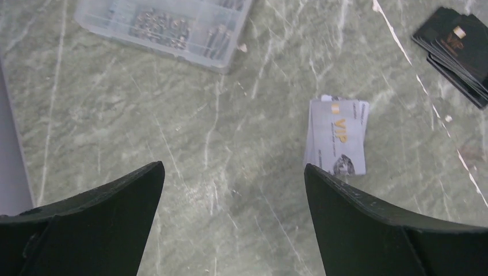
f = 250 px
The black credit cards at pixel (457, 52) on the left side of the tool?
No.
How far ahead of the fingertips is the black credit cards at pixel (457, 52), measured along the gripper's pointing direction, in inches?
Approx. 7.1 in.
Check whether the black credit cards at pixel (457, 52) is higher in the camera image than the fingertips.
Yes.
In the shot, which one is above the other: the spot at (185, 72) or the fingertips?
The spot at (185, 72).
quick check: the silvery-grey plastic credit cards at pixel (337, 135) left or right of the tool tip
Right.
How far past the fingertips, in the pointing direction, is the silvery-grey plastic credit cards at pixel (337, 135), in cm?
Approx. 10.2 cm.
